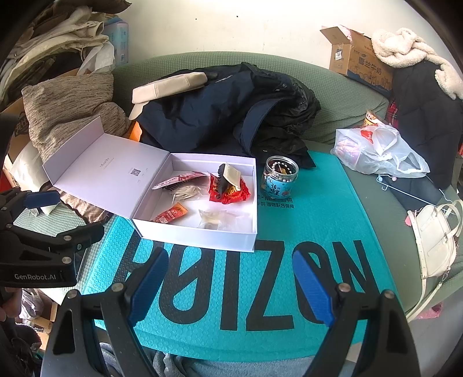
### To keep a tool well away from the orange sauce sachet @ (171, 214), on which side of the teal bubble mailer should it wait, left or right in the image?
Right

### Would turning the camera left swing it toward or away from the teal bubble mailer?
Away from

